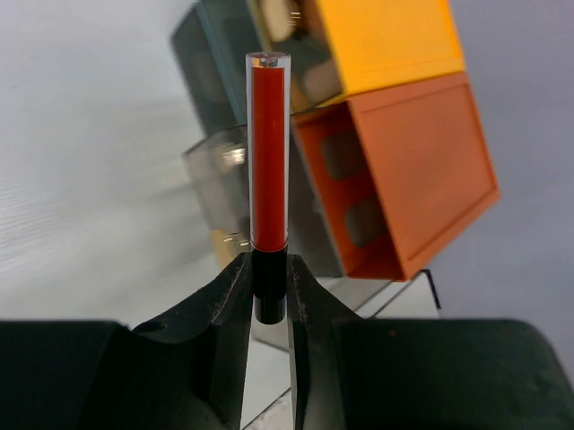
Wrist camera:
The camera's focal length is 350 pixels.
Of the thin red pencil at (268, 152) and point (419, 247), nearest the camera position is the thin red pencil at (268, 152).
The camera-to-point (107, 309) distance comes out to 0.361m.
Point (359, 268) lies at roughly 0.361m from the camera.
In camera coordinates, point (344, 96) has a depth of 0.285m.
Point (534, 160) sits 0.542m from the camera.
